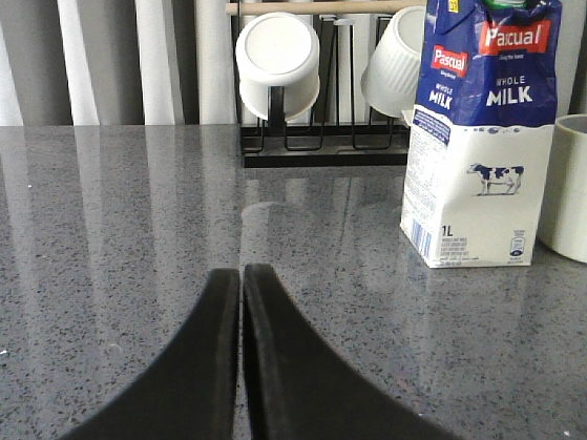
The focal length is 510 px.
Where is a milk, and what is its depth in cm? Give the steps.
Pixel: (481, 122)
Opposite edges: (413, 114), (553, 131)
Span in pixels = √((553 - 413)² + (131 - 114)²) = 141 px
Physical span ≈ 9.7 cm
Depth = focal length · physical span / span in pixels = 510 · 9.7 / 141 = 35.1 cm
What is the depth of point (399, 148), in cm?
61.1
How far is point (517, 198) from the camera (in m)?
0.350
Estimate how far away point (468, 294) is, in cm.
34.2
